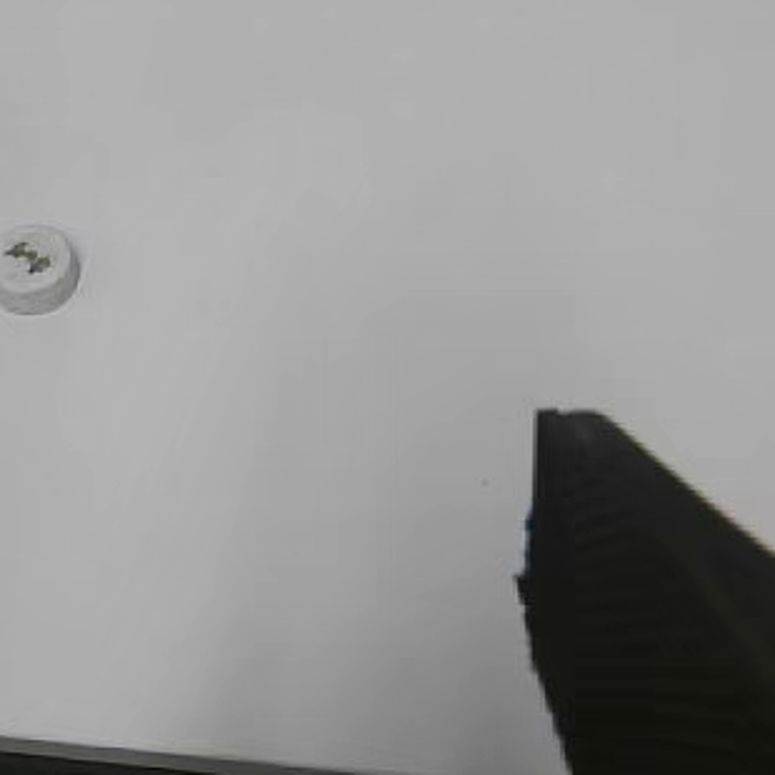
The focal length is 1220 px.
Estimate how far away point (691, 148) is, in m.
0.47
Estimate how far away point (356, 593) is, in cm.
36.1
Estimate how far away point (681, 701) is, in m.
0.09
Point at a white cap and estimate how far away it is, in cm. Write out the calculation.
Location: (31, 258)
Endpoints: (33, 226), (33, 313)
Apparent size = 313 - 226 = 87 px
Actual size ≈ 3.1 cm
Distance from the camera = focal length * actual size / apparent size = 1220 * 3.1 / 87 = 43.5 cm
